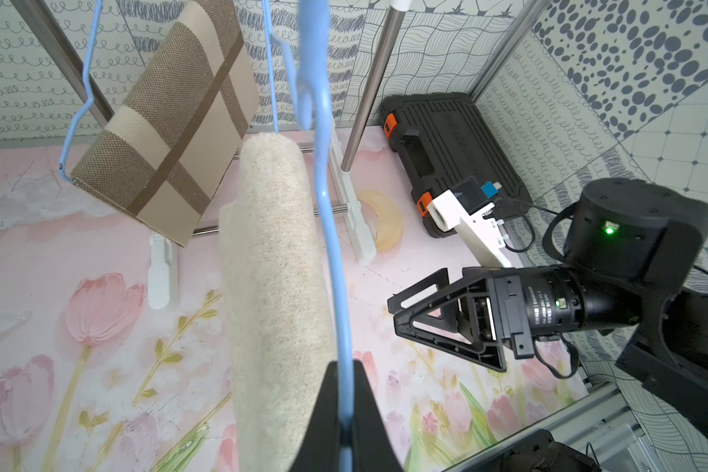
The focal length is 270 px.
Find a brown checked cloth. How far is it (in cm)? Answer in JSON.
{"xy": [155, 162], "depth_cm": 32.4}
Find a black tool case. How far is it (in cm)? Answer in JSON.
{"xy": [441, 139], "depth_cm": 69.2}
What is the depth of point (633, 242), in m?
0.196
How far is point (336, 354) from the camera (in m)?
0.163
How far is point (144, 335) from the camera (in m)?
0.448
